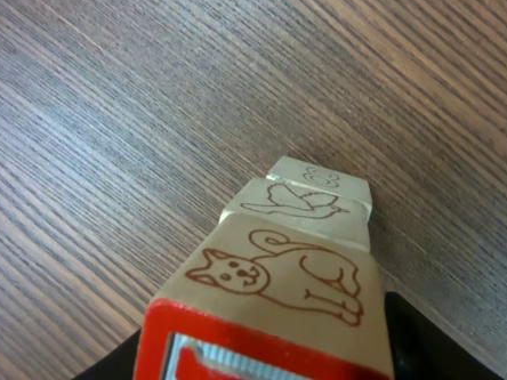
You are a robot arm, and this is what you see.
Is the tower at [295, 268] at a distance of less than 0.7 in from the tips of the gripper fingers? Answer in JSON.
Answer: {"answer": false}
